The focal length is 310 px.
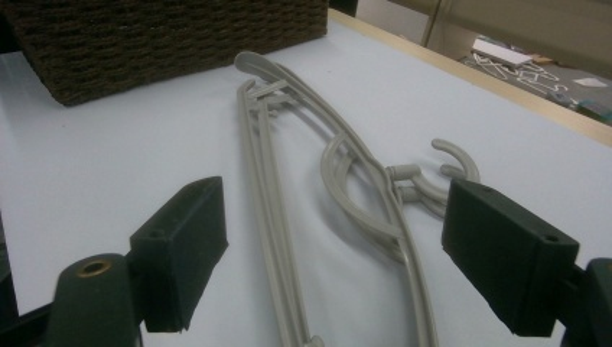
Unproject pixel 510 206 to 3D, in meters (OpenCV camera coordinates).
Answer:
(0.053, 0.009, 0.081)

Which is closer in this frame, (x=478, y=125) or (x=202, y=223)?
(x=202, y=223)

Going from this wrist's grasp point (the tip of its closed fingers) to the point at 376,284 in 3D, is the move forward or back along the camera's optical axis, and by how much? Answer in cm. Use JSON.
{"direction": "forward", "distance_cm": 9.7}

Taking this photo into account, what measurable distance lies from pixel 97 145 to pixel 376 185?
25.7 centimetres

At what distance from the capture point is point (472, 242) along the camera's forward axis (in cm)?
8.8

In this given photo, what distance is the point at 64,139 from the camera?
29.5 centimetres

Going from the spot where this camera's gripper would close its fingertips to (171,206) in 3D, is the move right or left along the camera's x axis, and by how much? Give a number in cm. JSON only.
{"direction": "left", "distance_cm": 4.3}

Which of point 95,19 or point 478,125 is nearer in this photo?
point 95,19

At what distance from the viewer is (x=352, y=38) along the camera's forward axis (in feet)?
1.66

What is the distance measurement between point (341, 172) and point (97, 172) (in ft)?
0.69

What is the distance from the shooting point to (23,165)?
0.27 metres

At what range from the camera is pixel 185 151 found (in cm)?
29.3

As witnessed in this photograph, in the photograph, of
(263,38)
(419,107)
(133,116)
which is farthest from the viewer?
(263,38)

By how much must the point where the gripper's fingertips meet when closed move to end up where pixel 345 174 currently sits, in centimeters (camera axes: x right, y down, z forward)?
(2.6, -0.6, 16.1)

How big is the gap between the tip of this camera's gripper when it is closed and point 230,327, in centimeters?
12.4

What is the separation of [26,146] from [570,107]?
214.6cm

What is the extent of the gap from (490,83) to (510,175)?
0.752ft

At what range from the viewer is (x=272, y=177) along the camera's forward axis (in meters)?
0.26

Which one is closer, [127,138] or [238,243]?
[238,243]

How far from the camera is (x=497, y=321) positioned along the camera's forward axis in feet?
0.64

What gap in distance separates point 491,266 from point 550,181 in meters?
0.28

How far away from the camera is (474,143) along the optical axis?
0.33 m

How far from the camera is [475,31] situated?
149.3cm

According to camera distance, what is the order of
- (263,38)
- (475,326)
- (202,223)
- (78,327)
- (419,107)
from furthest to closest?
(263,38) > (419,107) > (475,326) > (202,223) > (78,327)

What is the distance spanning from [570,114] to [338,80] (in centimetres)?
31.1

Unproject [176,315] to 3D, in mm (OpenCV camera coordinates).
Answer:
(-29, 32, 69)

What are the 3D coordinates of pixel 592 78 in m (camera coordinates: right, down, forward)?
(1.746, -0.575, 1.897)
